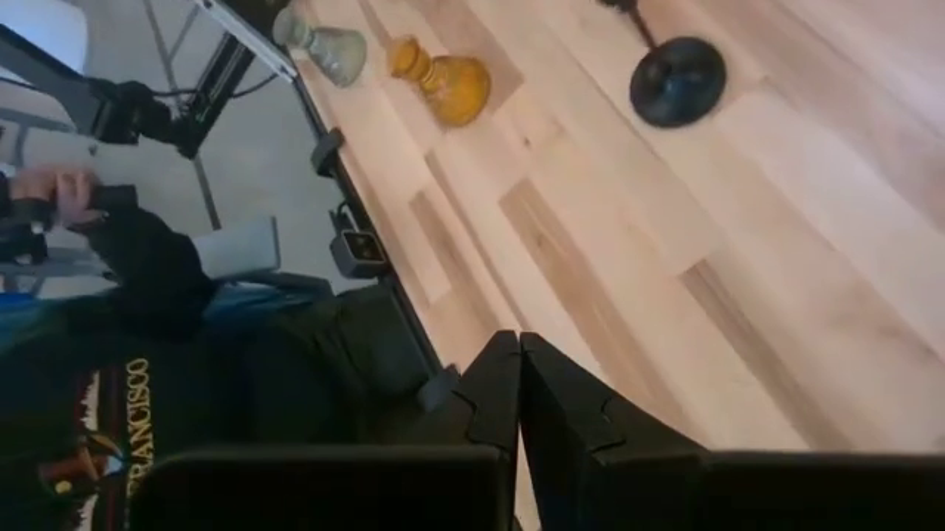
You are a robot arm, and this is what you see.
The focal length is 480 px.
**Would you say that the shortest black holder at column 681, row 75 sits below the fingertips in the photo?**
No.

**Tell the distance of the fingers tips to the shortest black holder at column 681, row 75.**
Around 31.5 cm, I'd say.

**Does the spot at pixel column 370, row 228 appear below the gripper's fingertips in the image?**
No.

